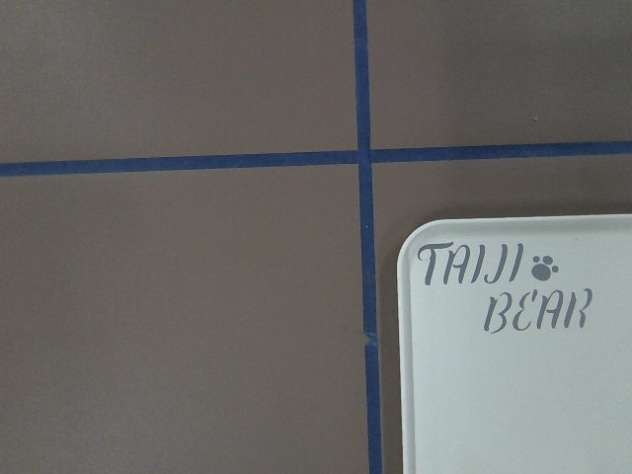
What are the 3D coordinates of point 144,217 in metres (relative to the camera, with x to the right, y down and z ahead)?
(-0.128, -0.016, 0.343)

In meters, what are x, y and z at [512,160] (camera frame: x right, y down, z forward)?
(0.145, -0.059, 0.341)

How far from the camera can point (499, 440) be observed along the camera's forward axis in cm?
34.2

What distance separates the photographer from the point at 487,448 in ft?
1.12

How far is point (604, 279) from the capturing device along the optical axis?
340 mm

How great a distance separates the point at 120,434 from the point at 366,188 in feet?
0.86

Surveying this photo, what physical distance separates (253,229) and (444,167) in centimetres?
15.0

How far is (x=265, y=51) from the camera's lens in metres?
0.34

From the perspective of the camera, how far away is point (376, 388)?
0.34 meters

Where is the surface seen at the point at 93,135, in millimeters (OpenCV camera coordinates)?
(-166, -77, 341)

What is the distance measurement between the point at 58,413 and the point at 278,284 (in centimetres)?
19.3

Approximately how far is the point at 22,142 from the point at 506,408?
411mm

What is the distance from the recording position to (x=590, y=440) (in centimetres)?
34.2

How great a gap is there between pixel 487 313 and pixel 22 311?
1.142 ft

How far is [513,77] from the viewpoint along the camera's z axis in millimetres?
339

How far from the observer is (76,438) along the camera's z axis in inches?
13.65

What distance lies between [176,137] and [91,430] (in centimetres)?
23.0

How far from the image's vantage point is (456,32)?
0.34 meters
